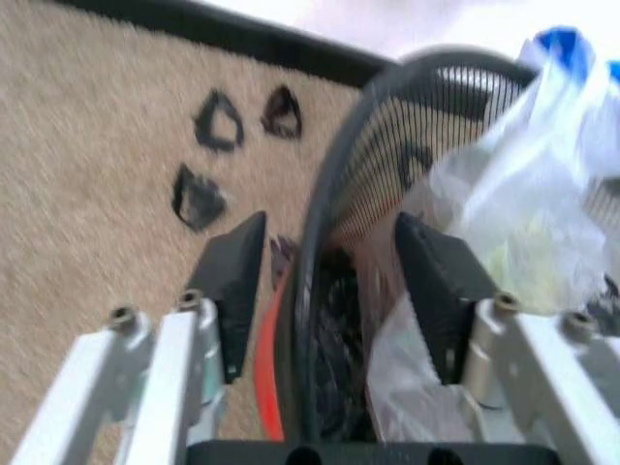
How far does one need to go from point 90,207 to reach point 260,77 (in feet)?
0.801

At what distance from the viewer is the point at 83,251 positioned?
320 mm

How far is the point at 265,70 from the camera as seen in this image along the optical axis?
0.444 metres

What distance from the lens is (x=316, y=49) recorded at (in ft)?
1.404

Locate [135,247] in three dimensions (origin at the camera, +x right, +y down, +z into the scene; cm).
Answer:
(-18.5, 1.0, 33.6)

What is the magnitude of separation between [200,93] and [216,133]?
0.047 metres

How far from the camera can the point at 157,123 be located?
0.380 metres

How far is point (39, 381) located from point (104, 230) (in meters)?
0.117

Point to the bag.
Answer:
[512,222]

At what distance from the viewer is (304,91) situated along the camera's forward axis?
45.6 centimetres

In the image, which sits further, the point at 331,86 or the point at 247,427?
the point at 331,86

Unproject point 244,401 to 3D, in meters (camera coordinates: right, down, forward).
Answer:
(-0.066, 0.132, 0.331)

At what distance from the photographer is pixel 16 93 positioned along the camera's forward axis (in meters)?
0.339

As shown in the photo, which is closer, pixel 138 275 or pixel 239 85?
pixel 138 275

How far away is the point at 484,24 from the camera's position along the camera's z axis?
15.57 inches

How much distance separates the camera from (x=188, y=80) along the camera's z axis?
0.407m

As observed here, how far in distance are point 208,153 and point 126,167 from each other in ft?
0.303

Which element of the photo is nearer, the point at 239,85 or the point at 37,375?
the point at 37,375
